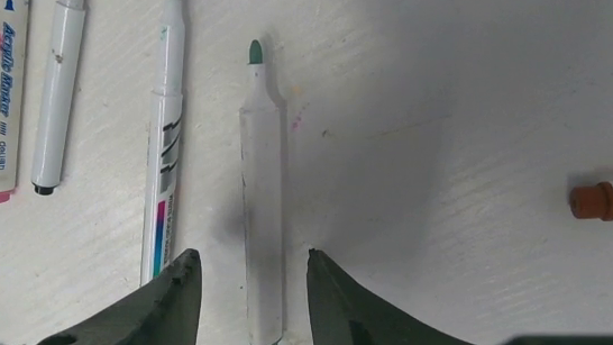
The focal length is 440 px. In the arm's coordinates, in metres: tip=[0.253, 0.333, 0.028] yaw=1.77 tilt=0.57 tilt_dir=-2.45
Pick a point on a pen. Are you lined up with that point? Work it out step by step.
Pen: pixel (69, 20)
Spot straight below the gripper: (256, 256)
Offset right in the picture ≈ -0.062 m
Offset up in the picture ≈ 0.075 m
Picture right, in the arm's axes = (cos(yaw), sin(yaw)) = (cos(1.77), sin(1.77)) = (-0.198, 0.980)
Picture up, in the arm's axes = (-sin(yaw), cos(yaw)) = (-0.980, -0.198)
Move = offset right × picture right + offset up × picture up = -0.062 × (-0.198, 0.980) + 0.075 × (-0.980, -0.198) = (-0.061, -0.076) m
Goal = tip + move = (0.253, 0.333) + (-0.061, -0.076) = (0.192, 0.257) m
Length of the move = √((-0.061)² + (-0.076)²) = 0.097 m
Lined up (within 0.02 m)? 0.097 ≥ 0.02, so no
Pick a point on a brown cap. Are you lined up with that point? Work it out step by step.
Brown cap: pixel (592, 202)
Spot straight below the gripper: (256, 256)
Offset right in the picture ≈ 0.093 m
Offset up in the picture ≈ 0.031 m
Picture right, in the arm's axes = (cos(yaw), sin(yaw)) = (cos(1.77), sin(1.77)) = (-0.198, 0.980)
Picture up, in the arm's axes = (-sin(yaw), cos(yaw)) = (-0.980, -0.198)
Move = offset right × picture right + offset up × picture up = 0.093 × (-0.198, 0.980) + 0.031 × (-0.980, -0.198) = (-0.049, 0.085) m
Goal = tip + move = (0.253, 0.333) + (-0.049, 0.085) = (0.204, 0.418) m
Length of the move = √((-0.049)² + 0.085²) = 0.098 m
Lined up (within 0.02 m)? 0.098 ≥ 0.02, so no
